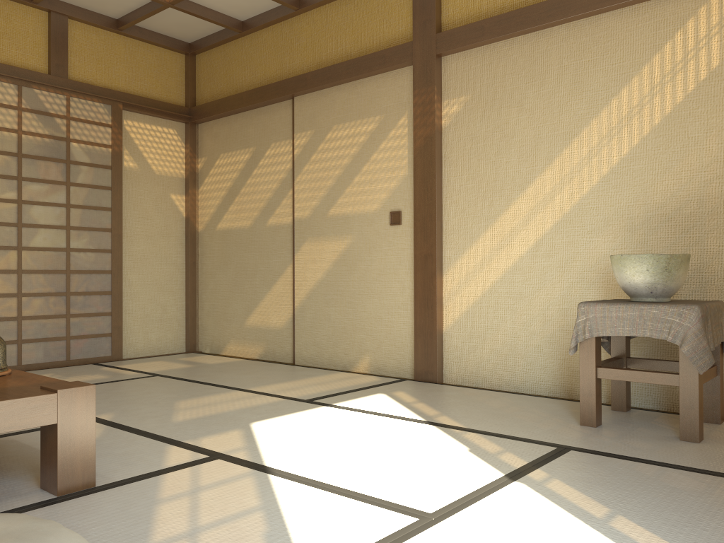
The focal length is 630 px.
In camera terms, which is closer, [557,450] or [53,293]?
[557,450]

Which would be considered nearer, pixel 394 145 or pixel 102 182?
pixel 394 145

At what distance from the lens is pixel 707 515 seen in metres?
1.87

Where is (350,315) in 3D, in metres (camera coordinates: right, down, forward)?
(-0.09, 0.34, 4.83)

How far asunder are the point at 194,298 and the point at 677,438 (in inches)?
178

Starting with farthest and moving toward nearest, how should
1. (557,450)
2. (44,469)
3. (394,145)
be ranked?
(394,145) > (557,450) > (44,469)

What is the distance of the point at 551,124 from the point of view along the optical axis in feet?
12.4

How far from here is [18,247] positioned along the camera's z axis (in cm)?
484

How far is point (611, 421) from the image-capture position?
3.10 m

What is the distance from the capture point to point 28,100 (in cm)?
491

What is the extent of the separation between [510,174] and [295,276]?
6.76 ft

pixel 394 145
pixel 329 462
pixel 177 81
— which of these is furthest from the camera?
pixel 177 81

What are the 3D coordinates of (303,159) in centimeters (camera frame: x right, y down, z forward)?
(-48, -92, 517)

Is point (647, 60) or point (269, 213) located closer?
point (647, 60)

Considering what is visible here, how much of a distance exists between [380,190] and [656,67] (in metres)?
1.99

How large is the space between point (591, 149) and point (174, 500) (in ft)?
9.52

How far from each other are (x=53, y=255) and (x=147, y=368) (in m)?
1.19

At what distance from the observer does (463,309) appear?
4.18 m

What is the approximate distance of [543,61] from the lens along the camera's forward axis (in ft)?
12.5

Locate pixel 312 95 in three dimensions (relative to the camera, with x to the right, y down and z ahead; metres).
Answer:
(-0.41, -1.43, 5.10)

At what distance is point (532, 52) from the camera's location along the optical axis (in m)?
3.87

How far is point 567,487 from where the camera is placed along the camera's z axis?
6.98 feet

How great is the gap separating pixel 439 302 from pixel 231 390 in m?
1.48
